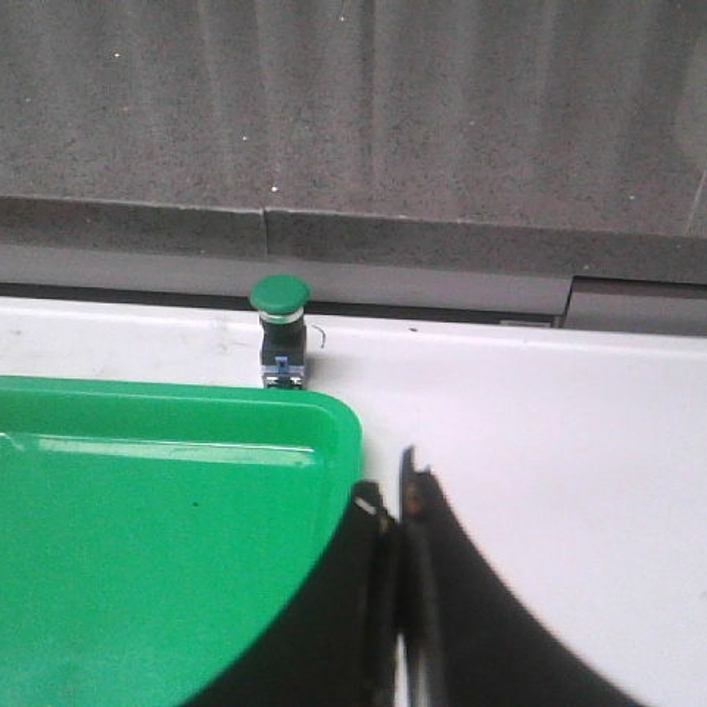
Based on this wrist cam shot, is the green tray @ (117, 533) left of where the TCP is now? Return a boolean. true
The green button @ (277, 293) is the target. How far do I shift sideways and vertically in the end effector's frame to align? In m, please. Go 0.073 meters to the left and 0.065 meters down.
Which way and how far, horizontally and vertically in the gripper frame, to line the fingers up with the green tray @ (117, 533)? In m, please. The in-plane displacement from the gripper axis to the green tray @ (117, 533) amounts to 0.153 meters to the left and 0.174 meters down.
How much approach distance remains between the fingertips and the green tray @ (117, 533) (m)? Approximately 0.243 meters.
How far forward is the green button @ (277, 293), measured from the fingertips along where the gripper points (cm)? About 34.3 centimeters, forward only.
